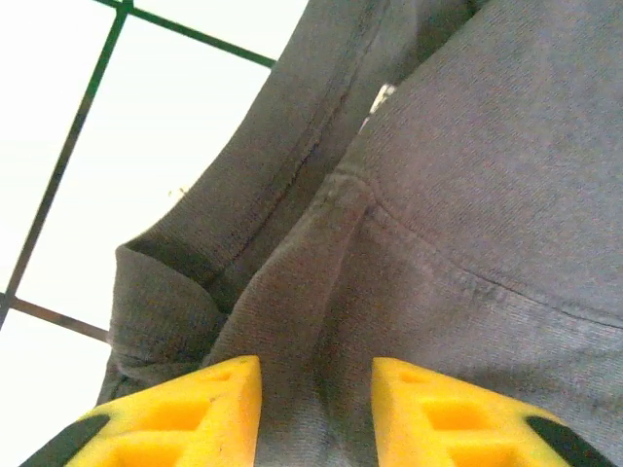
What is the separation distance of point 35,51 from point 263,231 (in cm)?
9.2

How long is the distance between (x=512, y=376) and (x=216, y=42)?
142mm

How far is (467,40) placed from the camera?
11.5 cm

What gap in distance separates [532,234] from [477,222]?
0.019 meters

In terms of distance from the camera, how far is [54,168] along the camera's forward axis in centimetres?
12.1

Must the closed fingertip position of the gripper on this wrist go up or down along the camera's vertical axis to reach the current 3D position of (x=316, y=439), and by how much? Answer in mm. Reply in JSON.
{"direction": "down", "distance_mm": 22}

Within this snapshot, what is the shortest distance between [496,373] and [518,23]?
109 millimetres

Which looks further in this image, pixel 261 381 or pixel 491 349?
pixel 491 349

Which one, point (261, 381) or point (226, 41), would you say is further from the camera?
point (226, 41)

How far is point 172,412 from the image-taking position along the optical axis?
72 millimetres

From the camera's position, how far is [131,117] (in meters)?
0.122

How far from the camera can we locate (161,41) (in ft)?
0.402

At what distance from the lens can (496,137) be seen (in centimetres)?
11.9

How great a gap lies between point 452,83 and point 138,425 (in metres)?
0.115

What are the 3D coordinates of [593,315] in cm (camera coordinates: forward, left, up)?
(12.3, -9.1, -2.6)

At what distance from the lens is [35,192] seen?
0.395ft

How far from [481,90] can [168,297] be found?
11.1 cm

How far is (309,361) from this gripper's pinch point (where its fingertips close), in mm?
17

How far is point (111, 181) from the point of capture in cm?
12.1

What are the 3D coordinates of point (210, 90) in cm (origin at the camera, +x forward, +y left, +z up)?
(12.3, 3.2, 4.6)

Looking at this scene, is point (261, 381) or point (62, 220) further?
point (62, 220)

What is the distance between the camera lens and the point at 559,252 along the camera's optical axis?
122 millimetres

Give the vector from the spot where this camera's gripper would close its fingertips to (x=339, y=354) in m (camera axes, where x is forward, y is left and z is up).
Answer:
(0.020, -0.007, -0.001)

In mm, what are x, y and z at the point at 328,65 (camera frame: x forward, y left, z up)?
(118, -6, 53)

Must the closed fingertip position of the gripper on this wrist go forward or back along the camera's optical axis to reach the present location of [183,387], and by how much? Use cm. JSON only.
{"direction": "back", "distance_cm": 1.9}
